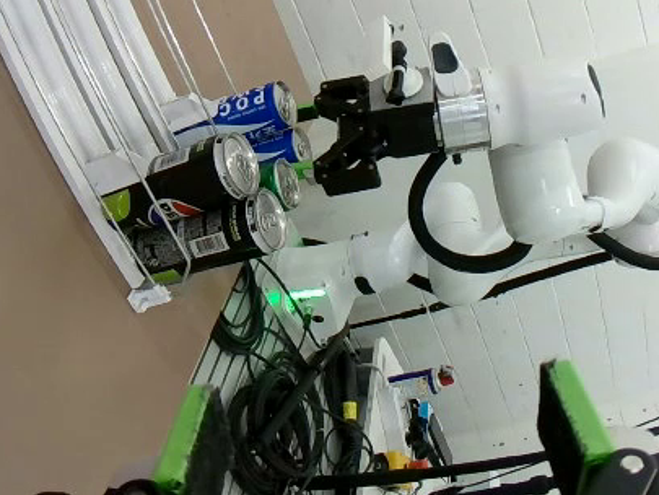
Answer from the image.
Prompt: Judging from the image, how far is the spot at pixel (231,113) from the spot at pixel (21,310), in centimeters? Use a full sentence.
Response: Going straight from the spot at pixel (231,113) to the spot at pixel (21,310) covers 29.8 centimeters.

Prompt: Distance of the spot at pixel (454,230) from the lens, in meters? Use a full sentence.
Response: The distance between the lens and the spot at pixel (454,230) is 0.991 meters.

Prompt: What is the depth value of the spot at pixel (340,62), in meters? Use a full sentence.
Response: The camera is separated from the spot at pixel (340,62) by 1.988 meters.

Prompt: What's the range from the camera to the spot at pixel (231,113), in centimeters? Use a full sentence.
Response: The spot at pixel (231,113) sits 59.3 centimeters from the camera.

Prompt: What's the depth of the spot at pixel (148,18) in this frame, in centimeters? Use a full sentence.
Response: The spot at pixel (148,18) is at a depth of 63.2 centimeters.

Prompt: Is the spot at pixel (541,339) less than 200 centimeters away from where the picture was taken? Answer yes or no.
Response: No.

